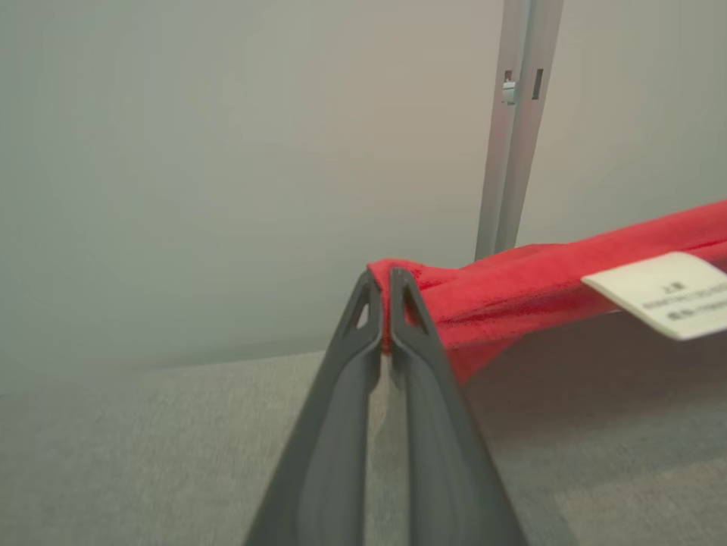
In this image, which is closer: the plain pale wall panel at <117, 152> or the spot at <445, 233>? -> plain pale wall panel at <117, 152>
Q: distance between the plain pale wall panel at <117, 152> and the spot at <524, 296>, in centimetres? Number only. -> 45.3
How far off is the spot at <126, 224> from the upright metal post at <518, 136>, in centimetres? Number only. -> 49.2
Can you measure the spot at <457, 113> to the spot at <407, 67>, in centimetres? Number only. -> 7.9
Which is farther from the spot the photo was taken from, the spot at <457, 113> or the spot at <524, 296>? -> spot at <457, 113>
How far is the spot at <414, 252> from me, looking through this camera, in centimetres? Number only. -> 51.1
